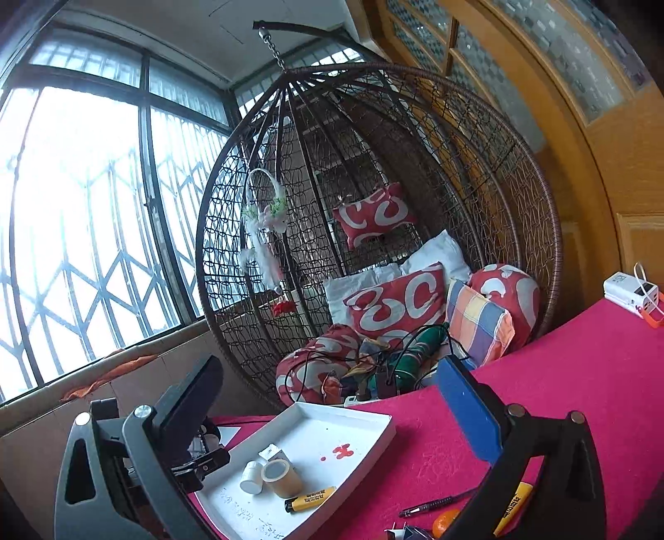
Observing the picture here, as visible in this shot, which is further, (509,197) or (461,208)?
(461,208)

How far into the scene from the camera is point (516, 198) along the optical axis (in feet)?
1.739

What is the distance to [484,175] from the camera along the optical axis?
65.1 cm

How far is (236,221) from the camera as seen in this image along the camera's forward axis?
84.2 cm

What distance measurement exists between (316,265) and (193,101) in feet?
5.011

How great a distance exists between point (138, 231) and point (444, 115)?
1246mm

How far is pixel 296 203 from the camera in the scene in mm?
1016

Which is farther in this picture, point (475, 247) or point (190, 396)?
point (475, 247)

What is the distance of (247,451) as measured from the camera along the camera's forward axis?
0.405 meters

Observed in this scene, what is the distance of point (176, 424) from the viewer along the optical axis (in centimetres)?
6.4

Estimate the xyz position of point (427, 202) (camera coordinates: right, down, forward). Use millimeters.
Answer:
(395, -315, 949)

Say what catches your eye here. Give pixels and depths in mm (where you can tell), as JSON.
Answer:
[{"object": "bench", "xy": [581, 374]}, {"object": "wicker chair", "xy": [518, 200], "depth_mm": 520}, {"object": "orange fruit", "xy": [446, 521]}]

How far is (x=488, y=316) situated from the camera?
0.447m

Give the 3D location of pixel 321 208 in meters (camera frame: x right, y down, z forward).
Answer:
(-0.038, -0.302, 1.049)

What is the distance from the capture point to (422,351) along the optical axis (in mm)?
632

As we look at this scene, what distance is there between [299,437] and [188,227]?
1.141 meters

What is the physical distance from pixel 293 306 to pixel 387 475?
600 millimetres

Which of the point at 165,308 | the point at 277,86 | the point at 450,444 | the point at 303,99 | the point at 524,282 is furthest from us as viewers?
the point at 165,308
